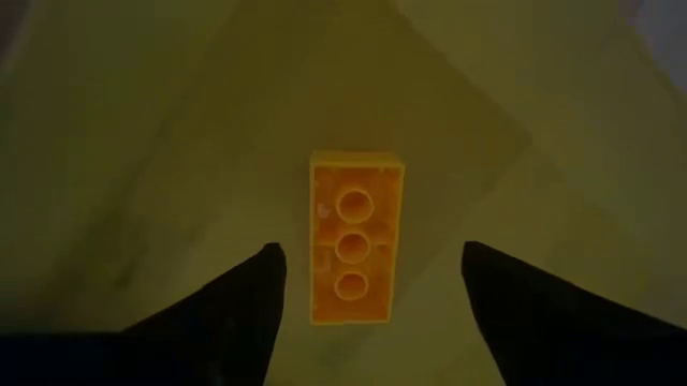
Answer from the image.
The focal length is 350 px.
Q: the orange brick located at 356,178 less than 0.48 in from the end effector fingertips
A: Nope
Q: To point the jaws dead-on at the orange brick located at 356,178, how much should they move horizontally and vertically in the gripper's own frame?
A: Left: 0.3 in / up: 0.8 in
